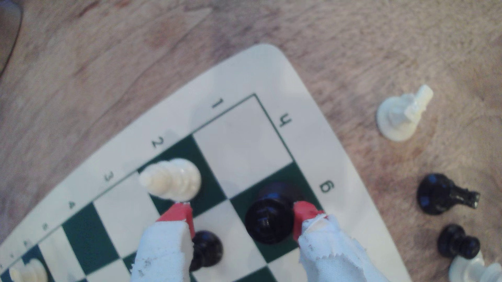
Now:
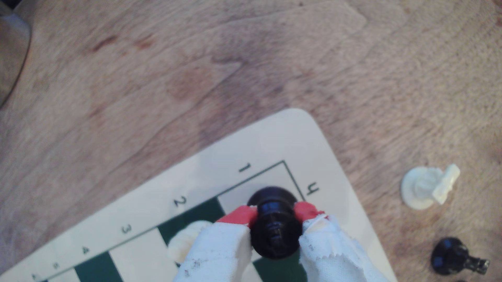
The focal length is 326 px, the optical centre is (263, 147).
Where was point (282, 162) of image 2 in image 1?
[254, 95]
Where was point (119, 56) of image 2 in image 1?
[102, 17]
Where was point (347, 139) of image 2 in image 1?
[317, 70]
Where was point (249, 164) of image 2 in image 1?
[221, 99]
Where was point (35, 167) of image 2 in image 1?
[26, 132]
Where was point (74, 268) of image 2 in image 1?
[62, 226]
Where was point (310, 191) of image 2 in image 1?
[282, 122]
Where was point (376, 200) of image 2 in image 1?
[352, 130]
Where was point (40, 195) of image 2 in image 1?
[31, 157]
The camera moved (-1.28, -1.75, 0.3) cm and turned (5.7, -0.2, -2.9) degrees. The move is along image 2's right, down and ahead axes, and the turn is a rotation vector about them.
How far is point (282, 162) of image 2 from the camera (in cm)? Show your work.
In image 1: (254, 95)
Lens distortion: small
With the camera's turn undone = (254, 95) rotated by (-5.7, 0.2, 2.9) degrees = (257, 127)
Disparity in y = 127 - 162 = -35 px
Pixels from centre = 127 - 147 = -20 px
Depth = (focal length · move down - pixels from centre · move ahead) / disparity = (326 · (-1.75) - (-20) · 0.3) / (-35) = (-570.5 - (-6)) / (-35) = -564.5 / (-35) = 16.1 cm
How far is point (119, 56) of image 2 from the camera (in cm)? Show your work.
In image 1: (102, 17)
Lens distortion: too large to triangulate
Depth by eye ≈ 18.4 cm
